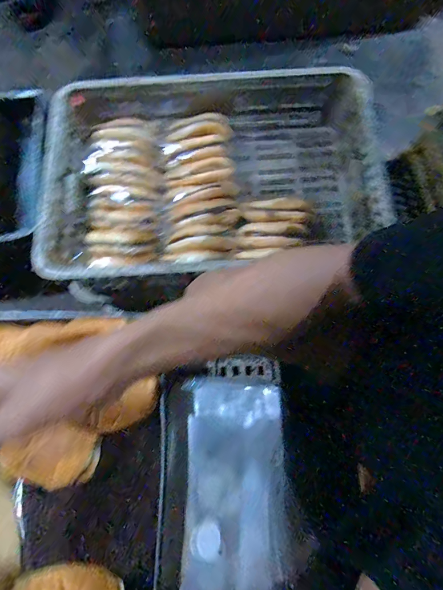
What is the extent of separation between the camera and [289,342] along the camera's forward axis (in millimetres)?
493

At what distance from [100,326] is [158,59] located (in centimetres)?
103.4

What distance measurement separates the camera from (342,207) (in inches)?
26.97

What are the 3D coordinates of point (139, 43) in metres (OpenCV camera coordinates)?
(-0.271, -0.833, 1.069)

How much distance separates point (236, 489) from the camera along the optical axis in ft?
1.528

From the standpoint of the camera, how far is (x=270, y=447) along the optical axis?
1.570ft

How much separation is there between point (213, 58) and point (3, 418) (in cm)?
110.4

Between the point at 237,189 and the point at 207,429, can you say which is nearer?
the point at 207,429

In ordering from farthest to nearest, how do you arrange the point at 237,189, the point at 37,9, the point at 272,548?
the point at 37,9 → the point at 237,189 → the point at 272,548

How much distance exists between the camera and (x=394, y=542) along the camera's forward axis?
39.3 cm

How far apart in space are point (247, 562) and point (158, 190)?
662 millimetres

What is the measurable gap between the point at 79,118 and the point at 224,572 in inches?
32.32

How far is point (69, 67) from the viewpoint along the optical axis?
1.217 m

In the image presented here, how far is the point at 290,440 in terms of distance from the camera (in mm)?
477

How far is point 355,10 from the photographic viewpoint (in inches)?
20.42

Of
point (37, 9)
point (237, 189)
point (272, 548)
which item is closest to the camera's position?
point (272, 548)

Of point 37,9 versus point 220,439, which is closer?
point 220,439

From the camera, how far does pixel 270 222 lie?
24.33 inches

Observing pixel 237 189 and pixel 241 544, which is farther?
pixel 237 189

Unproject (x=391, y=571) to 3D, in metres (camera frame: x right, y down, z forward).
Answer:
(0.200, 0.326, 0.381)

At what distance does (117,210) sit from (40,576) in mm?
578

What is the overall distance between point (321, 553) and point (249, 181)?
68.3cm

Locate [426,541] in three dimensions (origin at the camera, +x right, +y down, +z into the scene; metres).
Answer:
(0.241, 0.289, 0.379)
